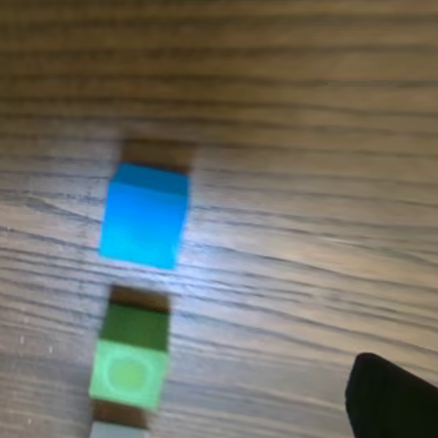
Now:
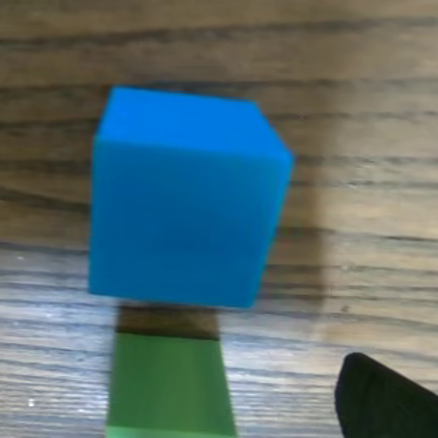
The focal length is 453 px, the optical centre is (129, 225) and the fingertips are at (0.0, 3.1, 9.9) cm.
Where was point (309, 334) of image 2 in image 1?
[223, 315]
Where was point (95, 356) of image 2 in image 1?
[95, 319]
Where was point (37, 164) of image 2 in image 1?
[78, 197]
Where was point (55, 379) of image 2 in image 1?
[68, 331]
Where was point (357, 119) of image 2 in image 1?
[240, 190]
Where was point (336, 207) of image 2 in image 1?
[233, 236]
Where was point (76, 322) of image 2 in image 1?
[85, 294]
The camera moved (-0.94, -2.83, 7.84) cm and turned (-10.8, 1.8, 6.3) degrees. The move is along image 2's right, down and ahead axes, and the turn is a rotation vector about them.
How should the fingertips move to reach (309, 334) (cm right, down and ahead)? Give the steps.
Same point in image 1: (223, 315)
Lens distortion: small
Without the rotation = (223, 315) rotated by (10.8, -1.8, -6.3) degrees = (211, 219)
Disparity in y = 219 - 334 = -115 px
Pixels from centre = 219 - 225 = -6 px
Depth = (focal length * move down - pixels from centre * move ahead) / disparity = (453 * (-2.83) - (-6) * 7.84) / (-115) = (-1281.99 - (-47.04)) / (-115) = -1234.95 / (-115) = 10.7 cm
Right of the camera = (x - centre x) * depth / focal length = (309 - 129) * 10.7 / 453 = 4.3 cm
Down from the camera = (y - centre y) * depth / focal length = (334 - 225) * 10.7 / 453 = 2.6 cm
Offset = (right, down, depth) - fingertips = (4.3, 2.6, 10.7) - (0.0, 3.1, 9.9) = (4.3, -0.5, 0.8) cm
Between the fingers? maybe
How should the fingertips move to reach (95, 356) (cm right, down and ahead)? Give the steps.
Same point in image 1: (95, 319)
Lens distortion: small
Without the rotation = (95, 319) rotated by (10.8, -1.8, -6.3) degrees = (87, 236)
Disparity in y = 236 - 356 = -120 px
Pixels from centre = 236 - 225 = 11 px
Depth = (focal length * move down - pixels from centre * move ahead) / disparity = (453 * (-2.83) - 11 * 7.84) / (-120) = (-1281.99 - 86.24) / (-120) = -1368.23 / (-120) = 11.4 cm
Right of the camera = (x - centre x) * depth / focal length = (95 - 129) * 11.4 / 453 = -0.9 cm
Down from the camera = (y - centre y) * depth / focal length = (356 - 225) * 11.4 / 453 = 3.3 cm
Offset = (right, down, depth) - fingertips = (-0.9, 3.3, 11.4) - (0.0, 3.1, 9.9) = (-0.9, 0.2, 1.5) cm
Between the fingers? maybe
